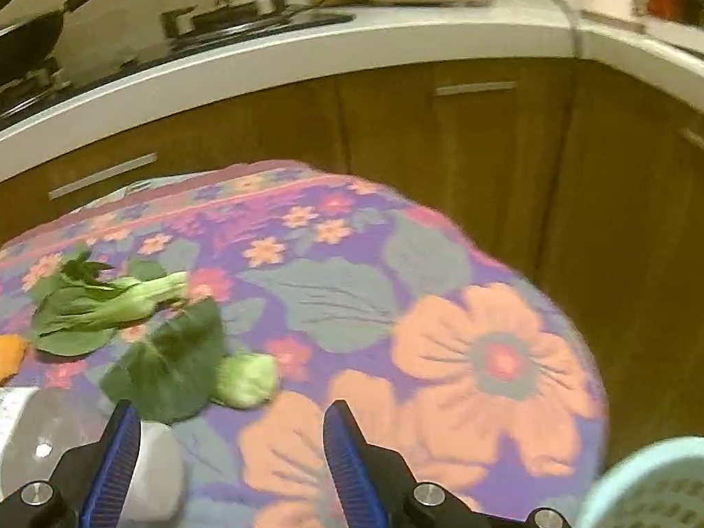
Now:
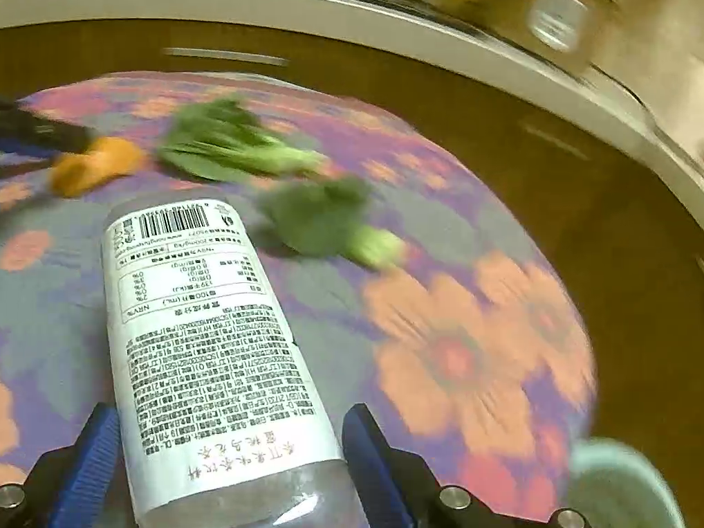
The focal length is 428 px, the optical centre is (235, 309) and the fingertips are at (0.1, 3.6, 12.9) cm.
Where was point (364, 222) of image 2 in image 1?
[228, 351]
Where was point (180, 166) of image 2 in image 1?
[49, 351]
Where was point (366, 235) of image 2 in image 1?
[230, 370]
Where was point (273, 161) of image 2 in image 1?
[135, 306]
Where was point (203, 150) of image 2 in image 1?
[66, 324]
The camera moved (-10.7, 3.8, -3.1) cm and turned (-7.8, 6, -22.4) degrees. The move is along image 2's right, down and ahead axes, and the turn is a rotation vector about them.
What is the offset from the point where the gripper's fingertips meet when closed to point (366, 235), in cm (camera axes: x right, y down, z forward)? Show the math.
Same point in image 1: (230, 370)
Lens distortion: small
Corrected for the turn = (230, 370) rotated by (7.8, -6, 22.4) degrees = (175, 298)
Shift in x = 175 - 366 = -191 px
Pixels from centre = 175 - 235 = -60 px
Depth = (focal length · move right - pixels from centre · move ahead) / shift = (428 · (-10.7) - (-60) · (-3.1)) / (-191) = (-4579.6 - 186) / (-191) = -4765.6 / (-191) = 25.0 cm
Right of the camera ≈ 8.0 cm
Down from the camera ≈ -4.5 cm
From the fingertips = (right, down, depth) - fingertips = (8.0, -4.5, 25.0) - (0.1, 3.6, 12.9) = (7.9, -8.1, 12.1) cm
Between the fingers? no
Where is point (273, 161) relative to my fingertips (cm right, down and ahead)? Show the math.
Same point in image 1: (135, 306)
Lens distortion: small
Corrected for the turn = (135, 306) rotated by (7.8, -6, 22.4) degrees = (106, 199)
Shift in x = 106 - 273 = -167 px
Pixels from centre = 106 - 235 = -129 px
Depth = (focal length · move right - pixels from centre · move ahead) / shift = (428 · (-10.7) - (-129) · (-3.1)) / (-167) = (-4579.6 - 399.9) / (-167) = -4979.5 / (-167) = 29.8 cm
Right of the camera ≈ 2.8 cm
Down from the camera ≈ -10.8 cm
From the fingertips = (right, down, depth) - fingertips = (2.8, -10.8, 29.8) - (0.1, 3.6, 12.9) = (2.7, -14.4, 16.9) cm
Between the fingers? no
